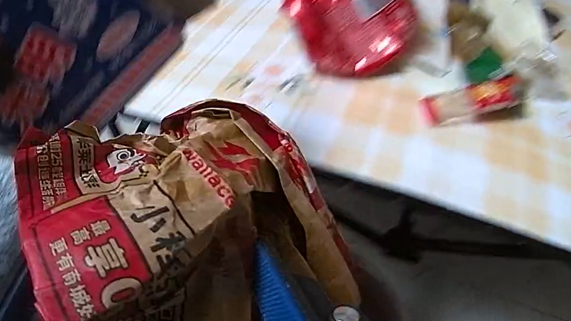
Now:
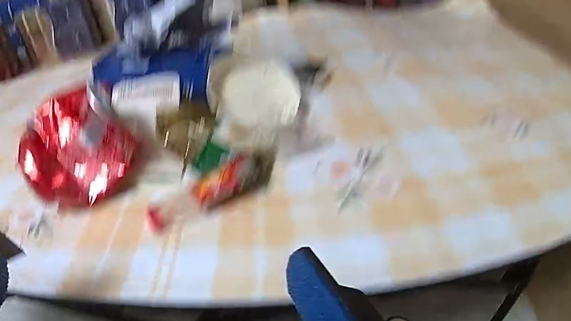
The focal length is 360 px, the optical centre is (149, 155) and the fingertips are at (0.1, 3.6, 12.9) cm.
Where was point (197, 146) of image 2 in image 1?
[474, 49]
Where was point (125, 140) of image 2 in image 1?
[409, 18]
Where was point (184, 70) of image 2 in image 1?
out of view
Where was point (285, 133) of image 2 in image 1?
[539, 72]
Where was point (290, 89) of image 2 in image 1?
[540, 29]
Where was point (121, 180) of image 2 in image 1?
[392, 59]
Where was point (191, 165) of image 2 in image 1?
[461, 67]
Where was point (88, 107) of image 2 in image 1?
out of view
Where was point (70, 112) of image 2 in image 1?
out of view
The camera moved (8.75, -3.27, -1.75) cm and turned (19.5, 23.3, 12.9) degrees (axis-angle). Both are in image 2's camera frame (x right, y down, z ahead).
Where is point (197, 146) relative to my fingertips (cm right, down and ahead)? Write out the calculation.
In image 1: (474, 49)
Lens distortion: too large to triangulate
Depth by eye ≈ 26.7 cm
Right of the camera = (x - centre x) · depth / focal length = (197 - 149) · 26.7 / 360 = 3.6 cm
Down from the camera = (y - centre y) · depth / focal length = (146 - 155) · 26.7 / 360 = -0.7 cm
From the fingertips = (right, down, depth) - fingertips = (3.6, -0.7, 26.7) - (0.1, 3.6, 12.9) = (3.5, -4.3, 13.8) cm
Between the fingers? no
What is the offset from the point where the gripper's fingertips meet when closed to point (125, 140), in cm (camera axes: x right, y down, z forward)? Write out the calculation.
In image 1: (409, 18)
Lens distortion: too large to triangulate
Depth by eye ≈ 28.2 cm
Right of the camera = (x - centre x) · depth / focal length = (125 - 149) · 28.2 / 360 = -1.9 cm
Down from the camera = (y - centre y) · depth / focal length = (140 - 155) · 28.2 / 360 = -1.2 cm
From the fingertips = (right, down, depth) - fingertips = (-1.9, -1.2, 28.2) - (0.1, 3.6, 12.9) = (-2.0, -4.8, 15.3) cm
Between the fingers? no
